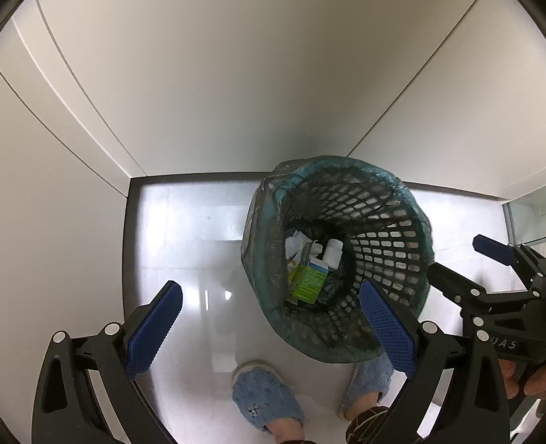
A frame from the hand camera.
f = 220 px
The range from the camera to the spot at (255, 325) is 46.3 cm.
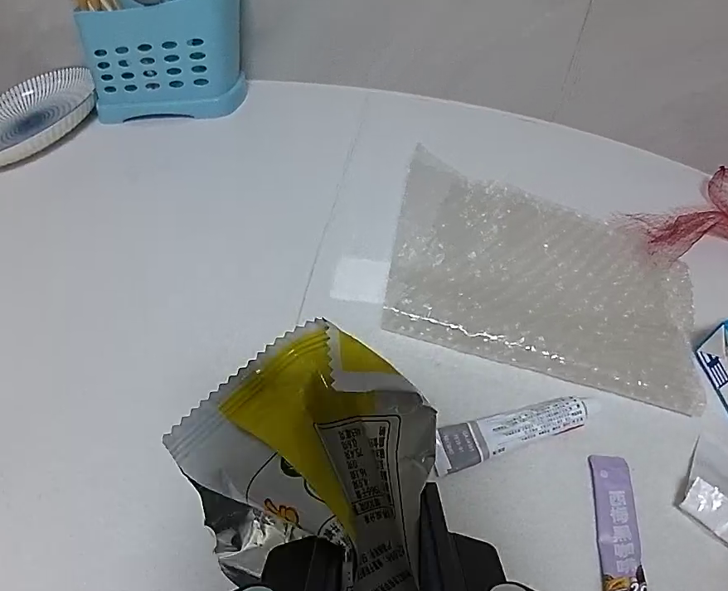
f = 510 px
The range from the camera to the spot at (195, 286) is 32.7 cm.
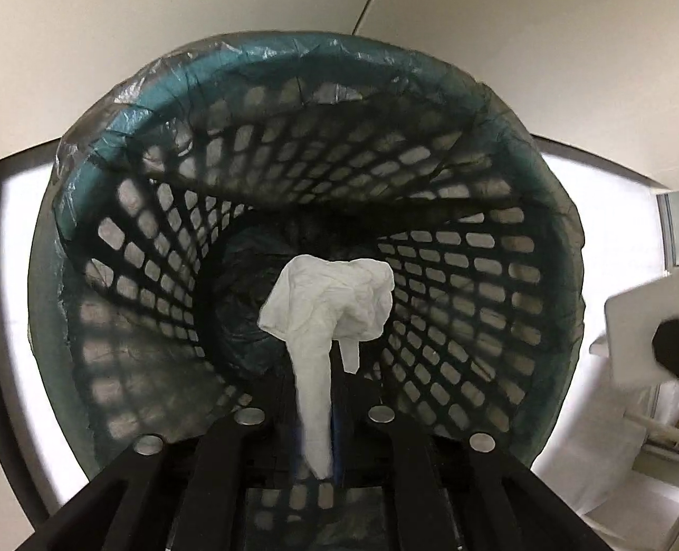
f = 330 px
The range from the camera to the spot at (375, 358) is 32.6 cm.
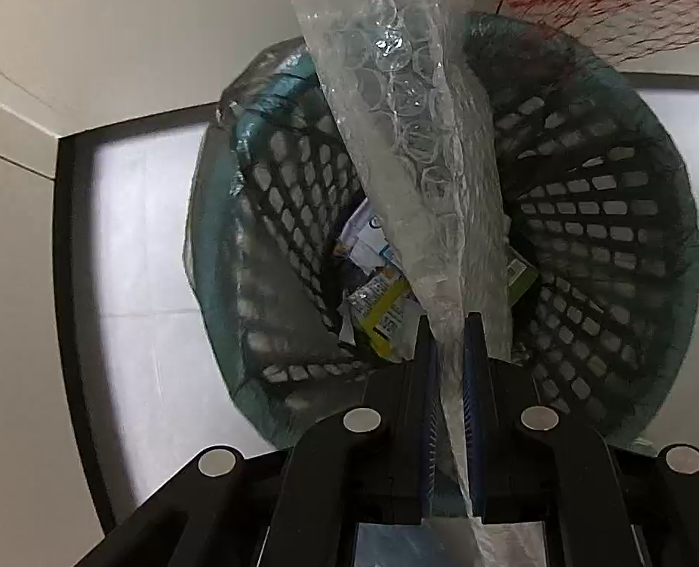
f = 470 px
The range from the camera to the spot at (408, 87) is 12.5 cm.
